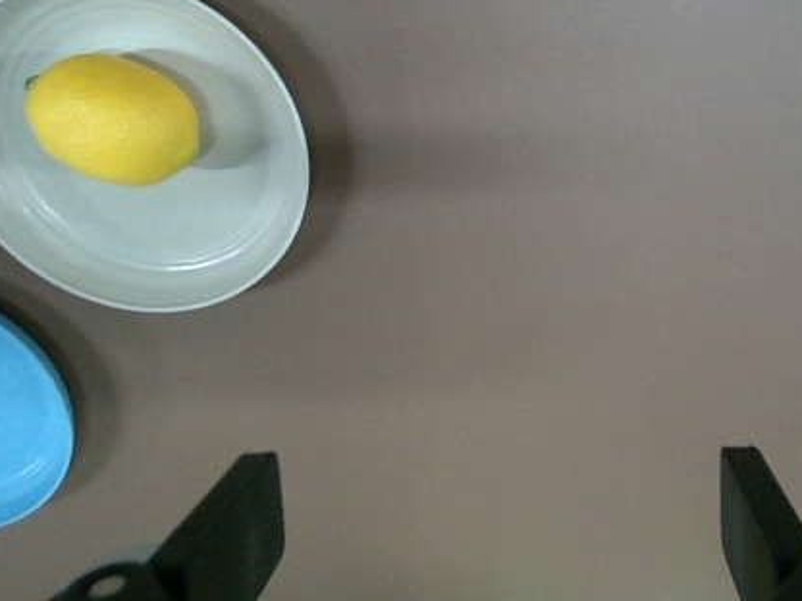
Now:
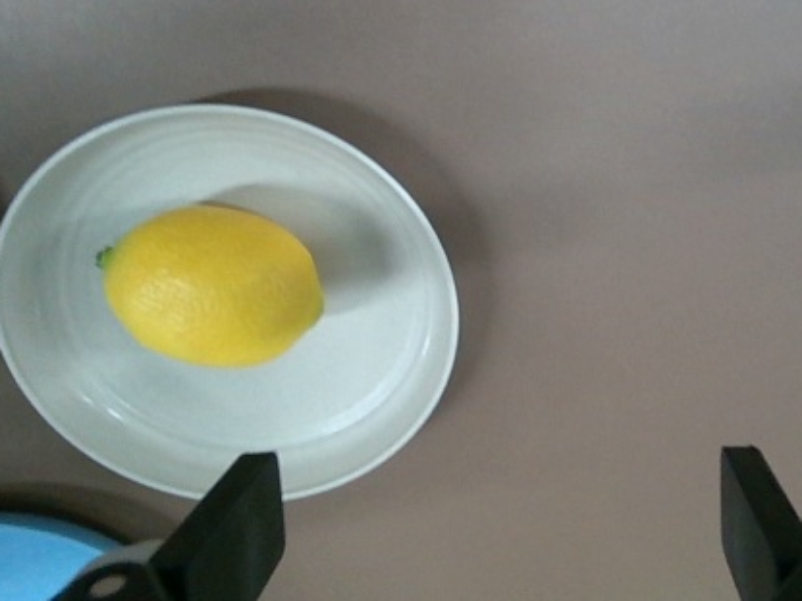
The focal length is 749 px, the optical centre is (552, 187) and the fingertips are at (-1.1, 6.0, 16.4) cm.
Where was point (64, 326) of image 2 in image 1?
out of view
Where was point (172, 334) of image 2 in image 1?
[68, 144]
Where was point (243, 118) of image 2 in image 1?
out of view
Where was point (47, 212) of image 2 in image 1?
out of view
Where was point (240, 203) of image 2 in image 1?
[148, 61]
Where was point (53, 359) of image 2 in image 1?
out of view
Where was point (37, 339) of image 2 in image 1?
out of view
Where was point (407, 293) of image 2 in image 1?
[269, 164]
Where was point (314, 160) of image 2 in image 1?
[214, 39]
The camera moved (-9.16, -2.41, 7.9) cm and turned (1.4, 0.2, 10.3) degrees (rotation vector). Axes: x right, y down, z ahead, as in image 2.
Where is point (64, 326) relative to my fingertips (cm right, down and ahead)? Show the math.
Match in image 1: out of view, so can't triangulate
Depth ~ 32.4 cm
Right of the camera ~ -21.4 cm
Down from the camera ~ 6.1 cm
Offset = (right, down, depth) - fingertips = (-21.4, 6.1, 32.4) - (-1.1, 6.0, 16.4) = (-20.3, 0.1, 16.0) cm
Would closing now pinch that exact spot? no
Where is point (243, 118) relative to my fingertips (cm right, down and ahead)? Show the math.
Match in image 1: out of view, so can't triangulate
Depth ~ 30.3 cm
Right of the camera = (x - centre x) * depth / focal length = (243 - 552) * 30.3 / 749 = -12.5 cm
Down from the camera = (y - centre y) * depth / focal length = (118 - 187) * 30.3 / 749 = -2.8 cm
Offset = (right, down, depth) - fingertips = (-12.5, -2.8, 30.3) - (-1.1, 6.0, 16.4) = (-11.4, -8.8, 13.9) cm
Would closing now pinch that exact spot? no
